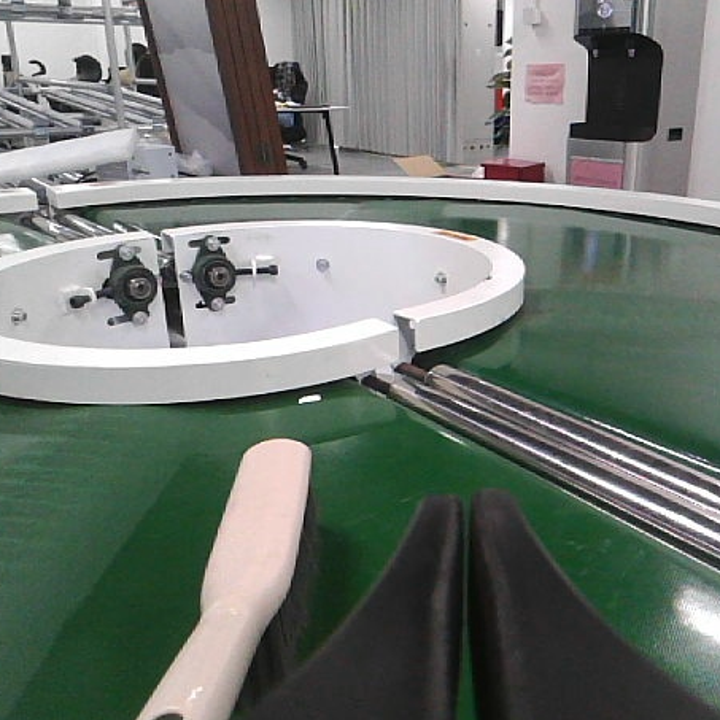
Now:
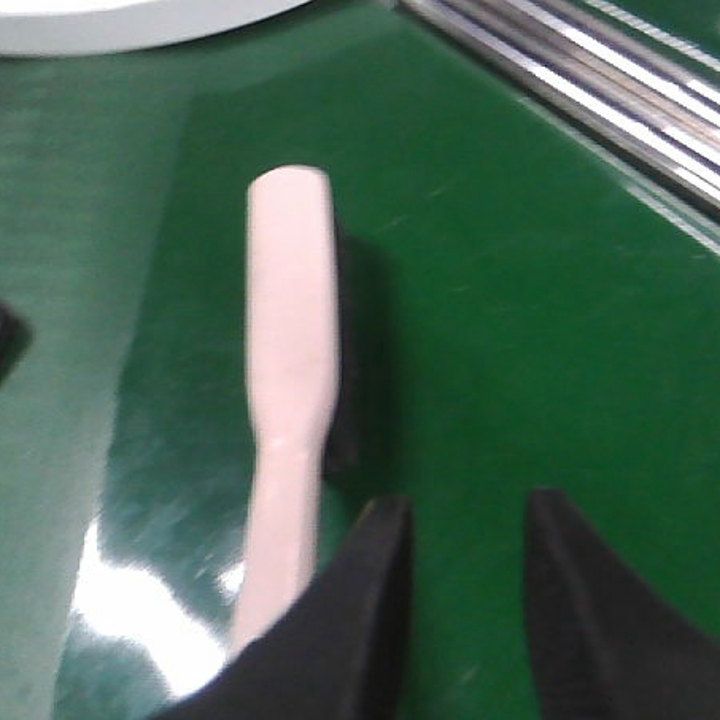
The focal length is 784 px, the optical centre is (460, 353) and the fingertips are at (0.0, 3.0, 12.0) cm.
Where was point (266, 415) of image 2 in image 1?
[215, 588]
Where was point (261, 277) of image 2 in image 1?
[239, 503]
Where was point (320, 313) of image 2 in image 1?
[286, 527]
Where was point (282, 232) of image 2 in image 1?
[266, 477]
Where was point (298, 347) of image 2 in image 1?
[260, 545]
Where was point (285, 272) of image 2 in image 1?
[262, 499]
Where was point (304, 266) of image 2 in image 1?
[280, 496]
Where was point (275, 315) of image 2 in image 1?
[244, 526]
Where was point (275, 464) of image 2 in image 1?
[215, 618]
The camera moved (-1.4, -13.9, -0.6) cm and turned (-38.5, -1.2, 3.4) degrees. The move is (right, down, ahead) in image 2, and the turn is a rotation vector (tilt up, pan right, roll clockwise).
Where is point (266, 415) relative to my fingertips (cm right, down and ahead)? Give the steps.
In image 1: (215, 588)
Lens distortion: small
Without the rotation = (215, 588) rotated by (38.5, 1.2, -3.4) degrees = (226, 54)
Shift in y = 54 - 415 = -361 px
Pixels from centre = 54 - 353 = -299 px
Depth = (focal length * move down - pixels from centre * move ahead) / shift = (784 * (-13.9) - (-299) * (-0.6)) / (-361) = (-10897.6 - 179.4) / (-361) = -11077 / (-361) = 30.7 cm
Right of the camera = (x - centre x) * depth / focal length = (266 - 460) * 30.7 / 784 = -7.6 cm
Down from the camera = (y - centre y) * depth / focal length = (415 - 353) * 30.7 / 784 = 2.4 cm
Offset = (right, down, depth) - fingertips = (-7.6, 2.4, 30.7) - (0.0, 3.0, 12.0) = (-7.6, -0.6, 18.7) cm
Is that point where the fingertips would close? no
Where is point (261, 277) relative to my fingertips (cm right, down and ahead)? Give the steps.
In image 1: (239, 503)
Lens distortion: small
Without the rotation = (239, 503) rotated by (38.5, 1.2, -3.4) degrees = (229, -42)
Shift in y = -42 - 277 = -319 px
Pixels from centre = -42 - 353 = -395 px
Depth = (focal length * move down - pixels from centre * move ahead) / shift = (784 * (-13.9) - (-395) * (-0.6)) / (-319) = (-10897.6 - 237) / (-319) = -11134.6 / (-319) = 34.9 cm
Right of the camera = (x - centre x) * depth / focal length = (261 - 460) * 34.9 / 784 = -8.9 cm
Down from the camera = (y - centre y) * depth / focal length = (277 - 353) * 34.9 / 784 = -3.4 cm
Offset = (right, down, depth) - fingertips = (-8.9, -3.4, 34.9) - (0.0, 3.0, 12.0) = (-8.9, -6.4, 22.9) cm
Is that point where the fingertips would close? no
